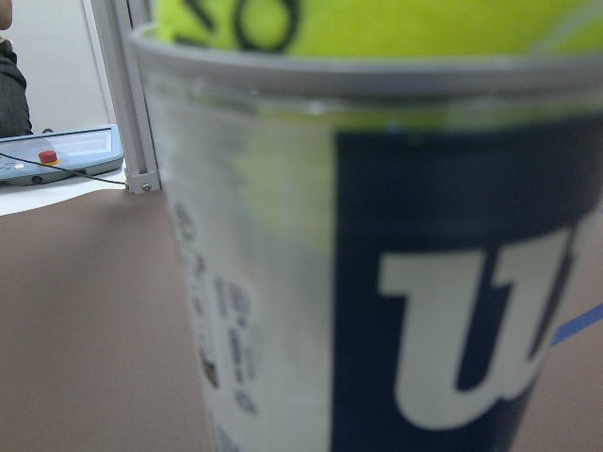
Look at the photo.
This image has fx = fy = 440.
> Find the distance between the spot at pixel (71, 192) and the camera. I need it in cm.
approximately 75.6 centimeters
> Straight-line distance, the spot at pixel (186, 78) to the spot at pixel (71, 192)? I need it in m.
approximately 0.721 meters
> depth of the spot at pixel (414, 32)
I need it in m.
approximately 0.134 meters
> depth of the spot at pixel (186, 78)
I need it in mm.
approximately 133 millimeters
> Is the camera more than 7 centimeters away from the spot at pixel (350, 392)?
yes
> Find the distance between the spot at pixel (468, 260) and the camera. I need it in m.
approximately 0.117 meters
